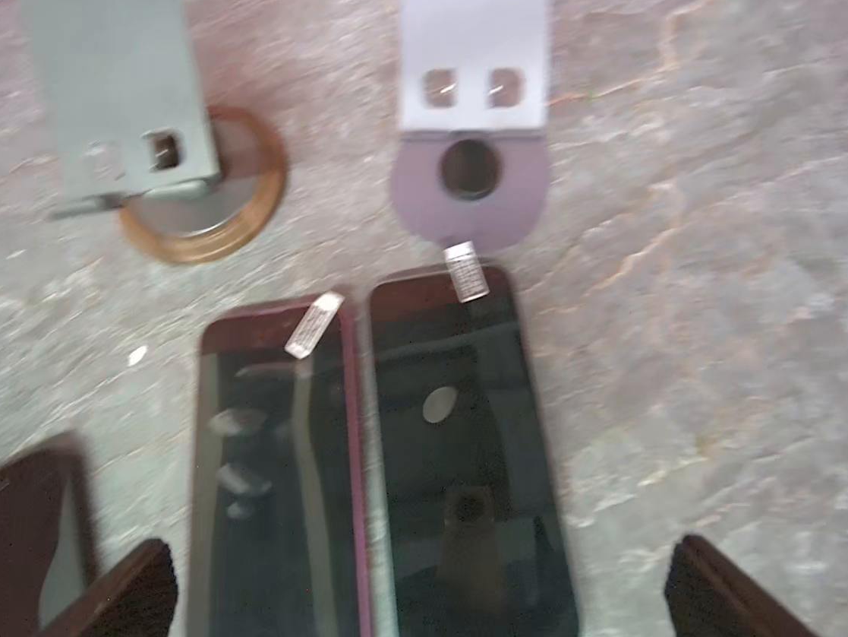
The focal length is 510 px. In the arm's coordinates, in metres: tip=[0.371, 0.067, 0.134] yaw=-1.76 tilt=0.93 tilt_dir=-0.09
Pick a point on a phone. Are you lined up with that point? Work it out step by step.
Phone: at (480, 562)
Going straight down, the gripper lands at: (445, 557)
Gap right in the picture ≈ 0.014 m
Gap up in the picture ≈ -0.002 m
Picture right, in the arm's axes = (cos(yaw), sin(yaw)) = (cos(-1.76), sin(-1.76)) = (-0.188, -0.982)
Picture up, in the arm's axes = (-sin(yaw), cos(yaw)) = (0.982, -0.188)
Move = gap right * picture right + gap up * picture up = 0.014 * (-0.188, -0.982) + (-0.002) * (0.982, -0.188) = (-0.005, -0.013) m
Target = tip + move = (0.371, 0.067) + (-0.005, -0.013) = (0.366, 0.054) m
Length of the move = sqrt((-0.005)^2 + (-0.013)^2) = 0.014 m
Lined up (within 0.02 m)? 0.014 < 0.02, so yes
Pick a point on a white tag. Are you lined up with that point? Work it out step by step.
White tag: at (323, 308)
Going straight down, the gripper lands at: (445, 557)
Gap right in the picture ≈ -0.052 m
Gap up in the picture ≈ 0.096 m
Picture right, in the arm's axes = (cos(yaw), sin(yaw)) = (cos(-1.76), sin(-1.76)) = (-0.188, -0.982)
Picture up, in the arm's axes = (-sin(yaw), cos(yaw)) = (0.982, -0.188)
Move = gap right * picture right + gap up * picture up = -0.052 * (-0.188, -0.982) + 0.096 * (0.982, -0.188) = (0.104, 0.033) m
Target = tip + move = (0.371, 0.067) + (0.104, 0.033) = (0.475, 0.100) m
Length of the move = sqrt(0.104^2 + 0.033^2) = 0.109 m
Lined up (within 0.02 m)? 0.109 >= 0.02, so no
